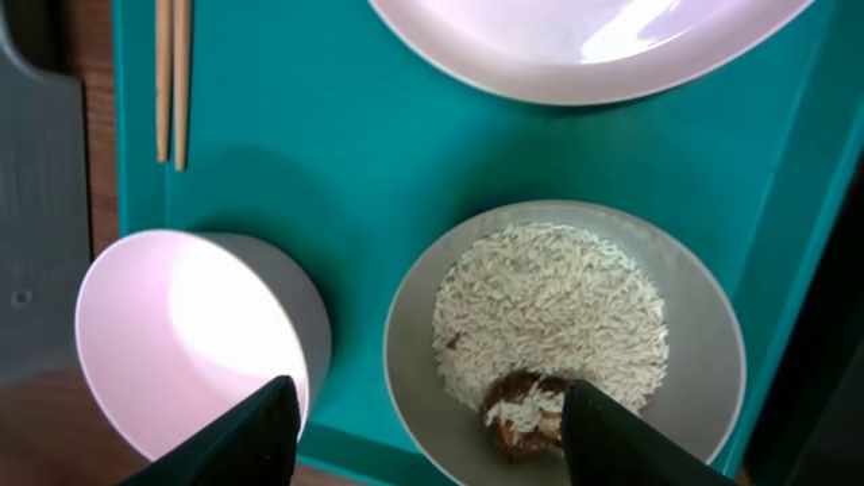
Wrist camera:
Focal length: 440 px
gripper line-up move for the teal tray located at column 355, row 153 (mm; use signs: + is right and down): -34, -24
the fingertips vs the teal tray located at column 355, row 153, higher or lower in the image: lower
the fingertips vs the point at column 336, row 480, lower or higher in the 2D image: higher
